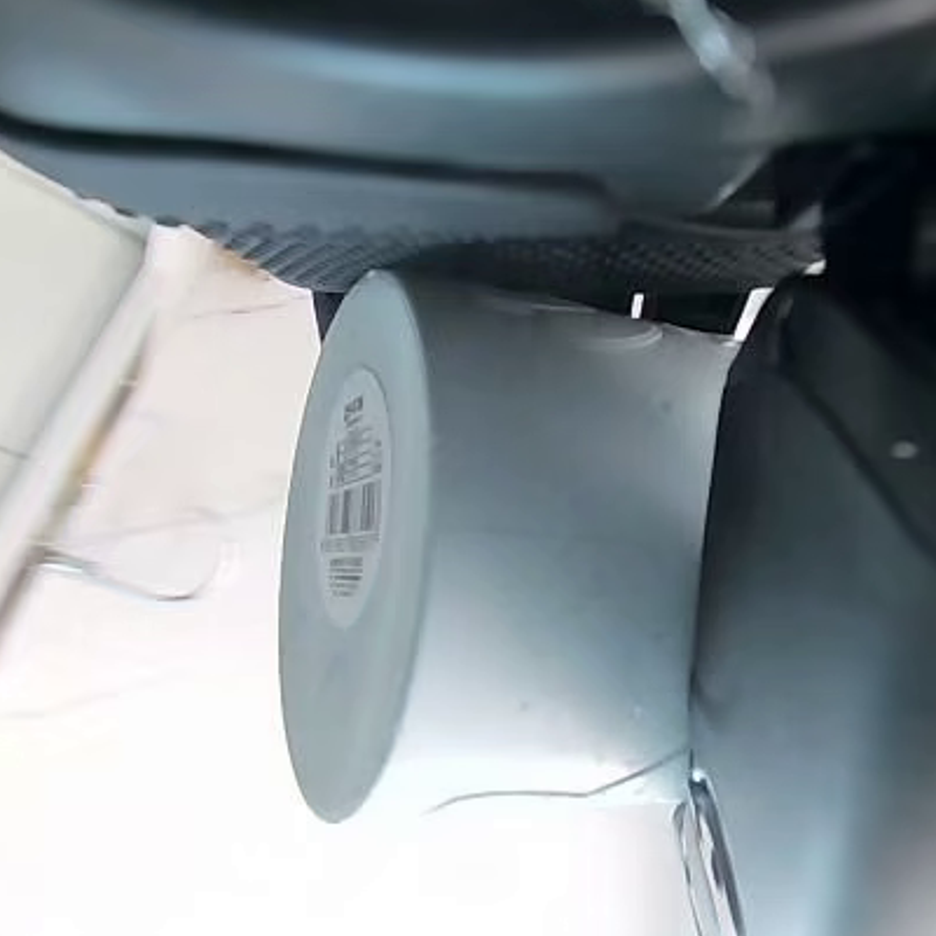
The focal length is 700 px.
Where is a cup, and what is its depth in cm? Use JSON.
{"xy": [494, 551], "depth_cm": 6.6}
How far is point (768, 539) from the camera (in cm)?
6.3
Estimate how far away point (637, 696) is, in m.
0.071
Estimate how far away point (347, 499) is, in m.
0.080
